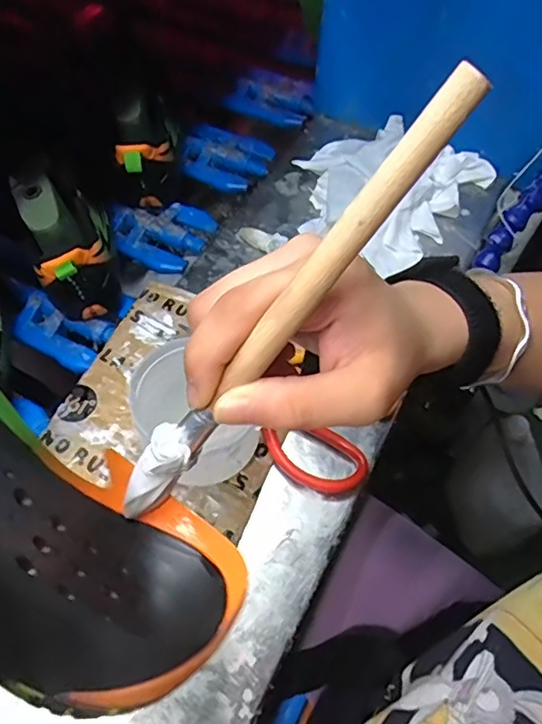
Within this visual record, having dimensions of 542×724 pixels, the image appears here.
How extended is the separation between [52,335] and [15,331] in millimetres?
36

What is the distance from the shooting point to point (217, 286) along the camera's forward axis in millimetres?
203

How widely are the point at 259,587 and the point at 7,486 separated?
263 millimetres

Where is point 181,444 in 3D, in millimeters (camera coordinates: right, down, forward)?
(-33, 31, 213)

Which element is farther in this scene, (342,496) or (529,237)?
(529,237)

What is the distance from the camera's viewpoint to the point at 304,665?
1.658ft

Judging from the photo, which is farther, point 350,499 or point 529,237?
point 529,237

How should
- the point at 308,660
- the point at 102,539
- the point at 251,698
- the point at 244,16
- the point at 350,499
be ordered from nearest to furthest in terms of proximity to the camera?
the point at 102,539, the point at 251,698, the point at 350,499, the point at 308,660, the point at 244,16

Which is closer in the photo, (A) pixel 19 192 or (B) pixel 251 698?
(B) pixel 251 698

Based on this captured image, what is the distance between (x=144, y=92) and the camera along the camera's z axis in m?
0.591

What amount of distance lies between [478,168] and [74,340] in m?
0.490

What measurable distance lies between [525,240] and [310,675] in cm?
56.4

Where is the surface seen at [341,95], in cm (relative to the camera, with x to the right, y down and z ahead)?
(8.5, -32.3, 69.2)

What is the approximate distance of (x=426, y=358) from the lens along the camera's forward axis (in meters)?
0.228

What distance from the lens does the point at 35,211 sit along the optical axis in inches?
18.16

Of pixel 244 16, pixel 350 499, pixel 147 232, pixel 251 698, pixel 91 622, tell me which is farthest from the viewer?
pixel 244 16

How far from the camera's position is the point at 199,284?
55.6 cm

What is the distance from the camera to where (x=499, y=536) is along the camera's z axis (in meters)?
1.171

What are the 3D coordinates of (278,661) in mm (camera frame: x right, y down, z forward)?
(5, 201, 384)

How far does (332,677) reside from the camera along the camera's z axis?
0.450m

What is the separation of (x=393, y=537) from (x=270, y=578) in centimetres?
19.1

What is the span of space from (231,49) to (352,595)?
827mm

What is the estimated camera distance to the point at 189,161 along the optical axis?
70.8cm
